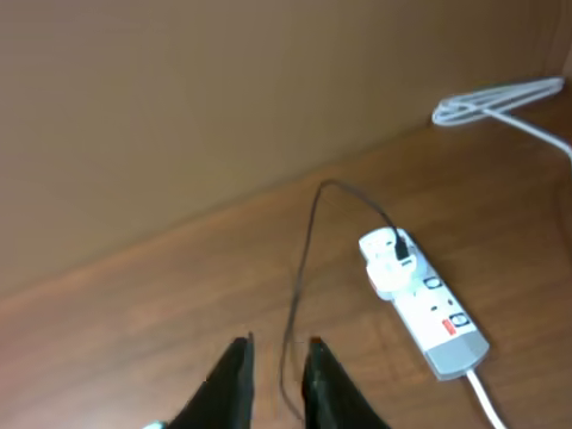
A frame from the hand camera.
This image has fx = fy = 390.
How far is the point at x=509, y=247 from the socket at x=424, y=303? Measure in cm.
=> 14.5
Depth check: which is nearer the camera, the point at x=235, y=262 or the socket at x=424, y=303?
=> socket at x=424, y=303
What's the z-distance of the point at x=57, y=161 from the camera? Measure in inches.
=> 21.7
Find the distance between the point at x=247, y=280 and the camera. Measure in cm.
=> 58.2
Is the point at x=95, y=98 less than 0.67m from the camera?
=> yep
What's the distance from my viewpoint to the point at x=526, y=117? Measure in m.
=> 0.633
